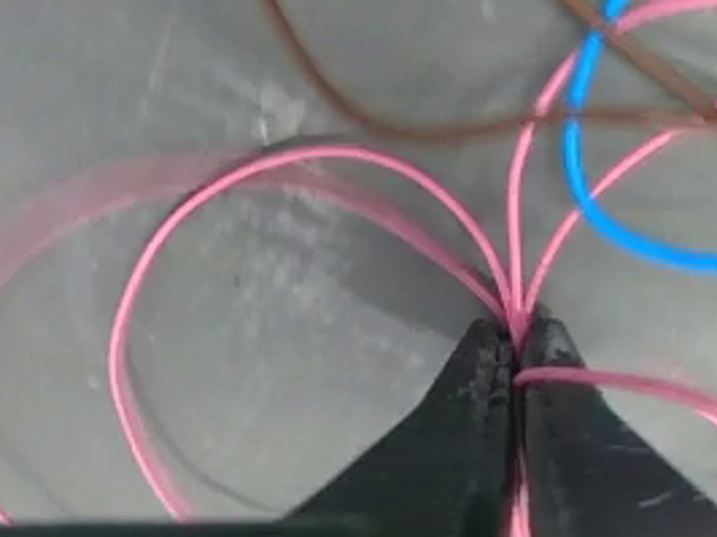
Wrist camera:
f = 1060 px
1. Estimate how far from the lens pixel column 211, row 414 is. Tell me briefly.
From where the picture was taken, pixel column 211, row 414 is about 161 mm away.
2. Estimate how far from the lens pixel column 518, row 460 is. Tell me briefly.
From where the picture was taken, pixel column 518, row 460 is about 111 mm away.
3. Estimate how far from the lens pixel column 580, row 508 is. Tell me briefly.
From where the picture was taken, pixel column 580, row 508 is about 81 mm away.
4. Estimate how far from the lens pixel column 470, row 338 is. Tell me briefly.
From where the picture was taken, pixel column 470, row 338 is about 136 mm away.
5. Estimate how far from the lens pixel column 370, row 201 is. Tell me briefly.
From where the picture was taken, pixel column 370, row 201 is about 138 mm away.
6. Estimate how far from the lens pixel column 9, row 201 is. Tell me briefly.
From where the picture was taken, pixel column 9, row 201 is about 144 mm away.
